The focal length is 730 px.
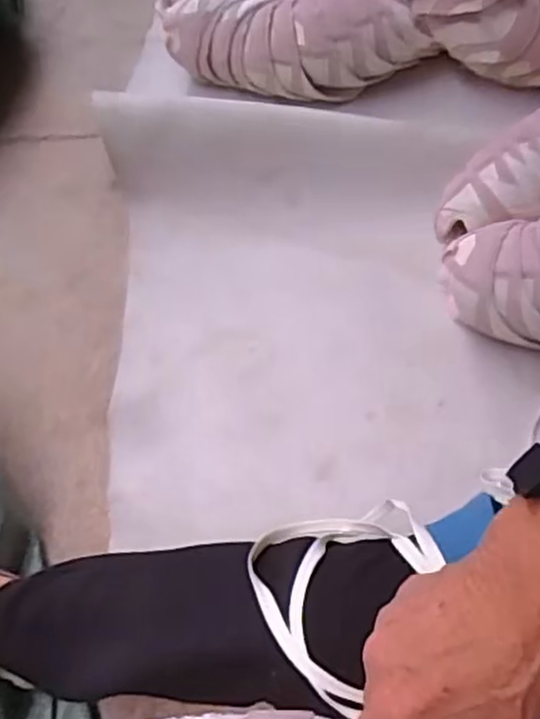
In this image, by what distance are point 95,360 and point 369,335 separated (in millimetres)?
331

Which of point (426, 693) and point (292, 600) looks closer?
point (426, 693)

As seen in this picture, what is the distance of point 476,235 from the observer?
0.799 meters

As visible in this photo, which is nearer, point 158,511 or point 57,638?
point 57,638

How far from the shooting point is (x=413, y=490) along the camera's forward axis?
741 mm

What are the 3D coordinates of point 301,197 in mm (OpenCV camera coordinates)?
(44, -218, 973)

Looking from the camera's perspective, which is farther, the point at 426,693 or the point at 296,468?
the point at 296,468

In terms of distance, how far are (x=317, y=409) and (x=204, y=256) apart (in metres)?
0.275

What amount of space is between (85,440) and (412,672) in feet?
2.060

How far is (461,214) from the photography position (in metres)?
0.845

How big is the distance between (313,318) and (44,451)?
0.346 metres

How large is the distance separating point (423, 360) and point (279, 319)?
0.185 meters

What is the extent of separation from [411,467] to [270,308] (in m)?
0.279

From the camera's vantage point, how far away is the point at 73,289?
997 mm

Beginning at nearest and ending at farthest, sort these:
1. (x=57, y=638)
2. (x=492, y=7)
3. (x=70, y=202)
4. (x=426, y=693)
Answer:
(x=426, y=693), (x=57, y=638), (x=492, y=7), (x=70, y=202)

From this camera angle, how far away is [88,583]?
56.7 cm

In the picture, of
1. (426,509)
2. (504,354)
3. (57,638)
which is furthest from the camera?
(504,354)

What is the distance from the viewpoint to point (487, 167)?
2.770 feet

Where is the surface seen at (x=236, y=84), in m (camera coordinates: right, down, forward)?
(-0.050, -0.433, 1.148)

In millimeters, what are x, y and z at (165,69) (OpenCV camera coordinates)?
(-165, -468, 1188)

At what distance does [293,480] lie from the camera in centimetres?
76.2

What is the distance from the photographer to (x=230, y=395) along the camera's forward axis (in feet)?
2.779

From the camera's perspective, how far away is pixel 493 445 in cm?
76.8
